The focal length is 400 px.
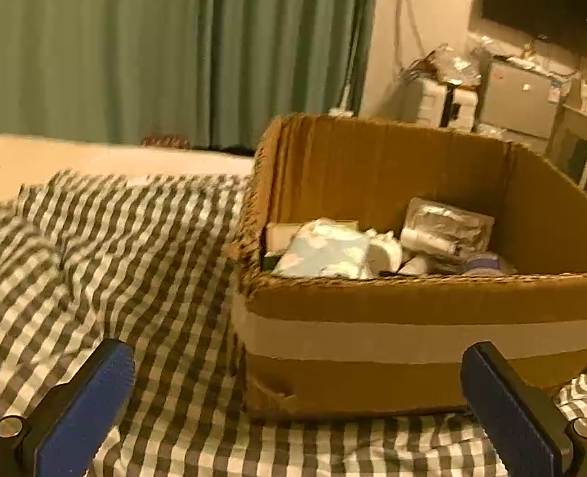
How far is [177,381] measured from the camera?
10.63 inches

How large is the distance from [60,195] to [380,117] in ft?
6.19

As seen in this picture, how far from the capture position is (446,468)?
22.4 cm

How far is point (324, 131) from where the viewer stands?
0.36 metres

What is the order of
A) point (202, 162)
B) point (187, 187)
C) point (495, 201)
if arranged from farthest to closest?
point (202, 162) > point (187, 187) > point (495, 201)

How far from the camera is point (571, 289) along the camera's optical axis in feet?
0.60

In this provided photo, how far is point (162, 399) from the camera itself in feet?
0.84

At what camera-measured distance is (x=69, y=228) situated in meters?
0.40

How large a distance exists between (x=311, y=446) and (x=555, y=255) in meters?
0.26

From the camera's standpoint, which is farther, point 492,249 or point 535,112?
point 535,112

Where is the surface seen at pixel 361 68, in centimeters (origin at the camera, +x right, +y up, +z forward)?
(35.7, 89.3, 192.8)

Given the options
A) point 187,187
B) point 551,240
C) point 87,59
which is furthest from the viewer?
point 87,59

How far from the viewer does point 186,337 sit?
313 mm

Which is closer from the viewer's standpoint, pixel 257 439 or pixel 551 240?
pixel 257 439

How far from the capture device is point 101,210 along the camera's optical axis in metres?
0.42

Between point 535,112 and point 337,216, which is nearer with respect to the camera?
point 337,216

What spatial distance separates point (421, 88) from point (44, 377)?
1707mm

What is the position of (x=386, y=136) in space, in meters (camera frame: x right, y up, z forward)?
(0.090, 0.098, 0.368)

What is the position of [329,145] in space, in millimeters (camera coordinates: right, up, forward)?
(34, 88, 370)

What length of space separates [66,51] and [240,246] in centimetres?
114.1

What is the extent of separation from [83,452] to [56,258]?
326 mm

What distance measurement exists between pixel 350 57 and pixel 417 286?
2031 mm

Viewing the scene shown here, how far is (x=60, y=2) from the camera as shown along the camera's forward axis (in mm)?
839
